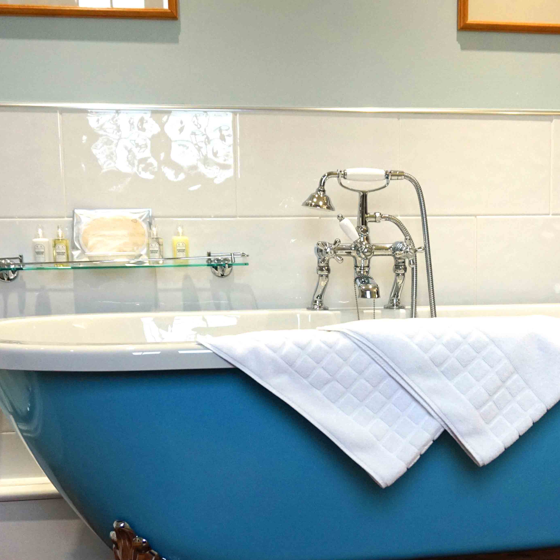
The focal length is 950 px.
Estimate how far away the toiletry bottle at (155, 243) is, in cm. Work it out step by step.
Endpoints: (154, 224), (154, 263)
Physical span: about 9.1 cm
Apparent span = 263 - 224 = 39 px
Depth = focal length * physical span / apparent span = 950 * 9.1 / 39 = 221.7 cm
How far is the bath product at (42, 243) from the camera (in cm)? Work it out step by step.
Endpoints: (40, 227), (42, 263)
Physical span: about 8.1 cm
Apparent span = sqrt((42 - 40)^2 + (263 - 227)^2) = 36 px
Depth = focal length * physical span / apparent span = 950 * 8.1 / 36 = 213.8 cm
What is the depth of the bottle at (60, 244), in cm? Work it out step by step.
Endpoints: (59, 226), (62, 262)
Physical span: about 8.4 cm
Apparent span = sqrt((62 - 59)^2 + (262 - 226)^2) = 36 px
Depth = focal length * physical span / apparent span = 950 * 8.4 / 36 = 221.7 cm
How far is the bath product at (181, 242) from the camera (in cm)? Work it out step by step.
Endpoints: (180, 225), (182, 259)
Physical span: about 7.8 cm
Apparent span = sqrt((182 - 180)^2 + (259 - 225)^2) = 34 px
Depth = focal length * physical span / apparent span = 950 * 7.8 / 34 = 217.9 cm
